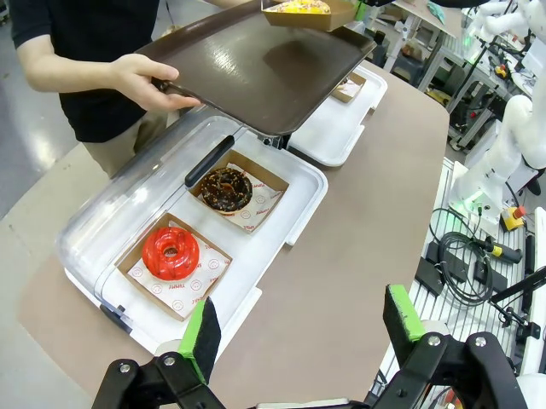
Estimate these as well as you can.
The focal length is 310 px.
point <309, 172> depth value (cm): 62.0
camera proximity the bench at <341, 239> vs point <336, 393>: point <336, 393>
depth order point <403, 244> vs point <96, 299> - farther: point <403, 244>
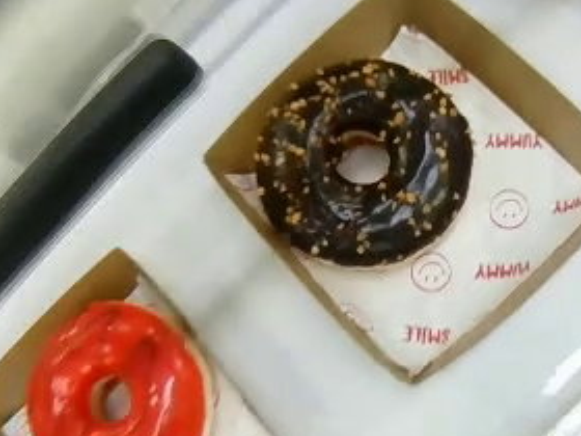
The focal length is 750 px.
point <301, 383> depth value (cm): 32.6
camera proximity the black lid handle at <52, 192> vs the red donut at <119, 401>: black lid handle
